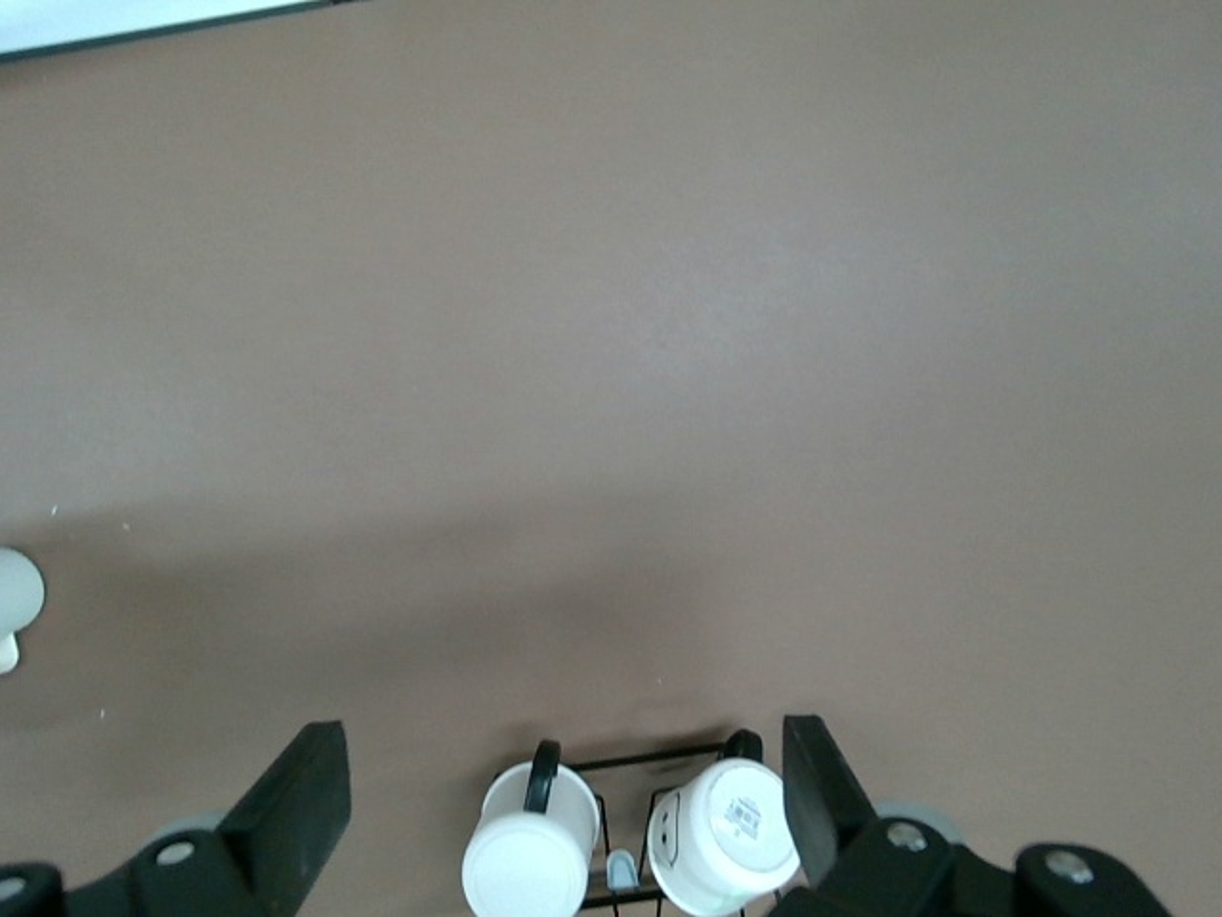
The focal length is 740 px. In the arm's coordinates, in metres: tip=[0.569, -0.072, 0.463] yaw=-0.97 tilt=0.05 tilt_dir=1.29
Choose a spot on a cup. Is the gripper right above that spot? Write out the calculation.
Cup: at (537, 831)
Going straight down, the gripper lands at: (616, 492)
Offset right in the image ≈ -0.053 m
Offset up in the image ≈ -0.215 m
Image right, in the arm's axes = (cos(yaw), sin(yaw)) = (cos(-0.97), sin(-0.97)) = (0.565, -0.825)
Image up, in the arm's axes = (-sin(yaw), cos(yaw)) = (0.825, 0.565)
Move = offset right * image right + offset up * image up = -0.053 * (0.565, -0.825) + (-0.215) * (0.825, 0.565) = (-0.207, -0.078) m
New position = tip + move = (0.569, -0.072) + (-0.207, -0.078) = (0.362, -0.150) m
Length of the move = sqrt((-0.207)^2 + (-0.078)^2) = 0.221 m
Lined up (within 0.02 m)? 0.221 >= 0.02, so no
